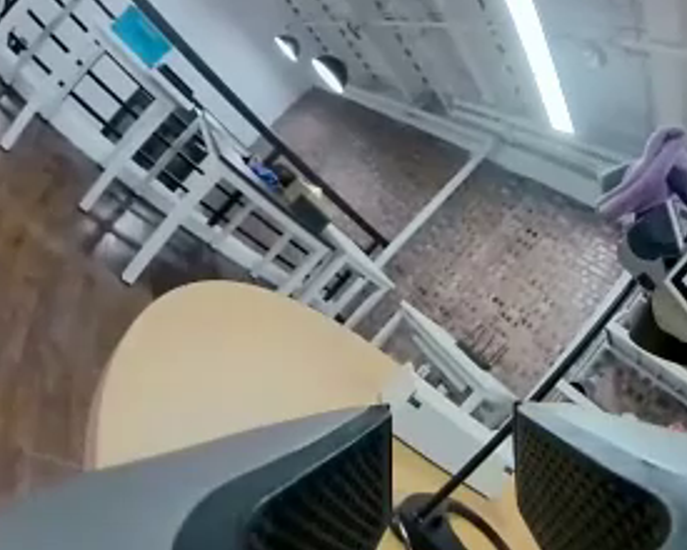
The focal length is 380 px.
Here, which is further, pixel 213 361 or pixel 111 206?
pixel 111 206

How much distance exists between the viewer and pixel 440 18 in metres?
2.82

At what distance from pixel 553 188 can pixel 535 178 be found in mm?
223

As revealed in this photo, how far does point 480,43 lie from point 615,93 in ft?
4.16

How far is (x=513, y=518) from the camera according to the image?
0.58 meters

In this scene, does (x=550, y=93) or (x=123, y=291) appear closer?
(x=123, y=291)

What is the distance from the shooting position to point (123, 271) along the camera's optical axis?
1.80 metres

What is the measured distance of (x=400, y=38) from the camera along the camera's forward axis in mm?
3773

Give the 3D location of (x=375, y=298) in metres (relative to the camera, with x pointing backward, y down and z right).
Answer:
(-2.867, 0.180, 0.236)

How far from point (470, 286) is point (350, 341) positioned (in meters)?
2.43

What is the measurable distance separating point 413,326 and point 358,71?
158.71 inches

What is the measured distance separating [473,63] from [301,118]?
3.22 m

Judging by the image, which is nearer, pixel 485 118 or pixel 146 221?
pixel 146 221

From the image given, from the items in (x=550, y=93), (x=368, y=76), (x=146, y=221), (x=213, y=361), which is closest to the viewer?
(x=213, y=361)

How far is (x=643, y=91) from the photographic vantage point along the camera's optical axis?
6.017 ft

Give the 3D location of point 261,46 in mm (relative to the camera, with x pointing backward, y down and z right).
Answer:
(-5157, -3314, -1391)

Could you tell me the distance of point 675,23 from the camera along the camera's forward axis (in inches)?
40.90

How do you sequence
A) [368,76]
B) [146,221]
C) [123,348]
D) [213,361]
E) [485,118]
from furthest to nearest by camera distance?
[368,76]
[485,118]
[146,221]
[213,361]
[123,348]

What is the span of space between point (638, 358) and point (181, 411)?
98.10 inches

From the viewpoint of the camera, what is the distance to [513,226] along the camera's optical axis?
9.997 feet

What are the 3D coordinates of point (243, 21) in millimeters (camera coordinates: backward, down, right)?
(-4904, -3573, -1653)

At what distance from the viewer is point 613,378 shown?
2.04m

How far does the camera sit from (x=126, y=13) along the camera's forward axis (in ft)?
4.84
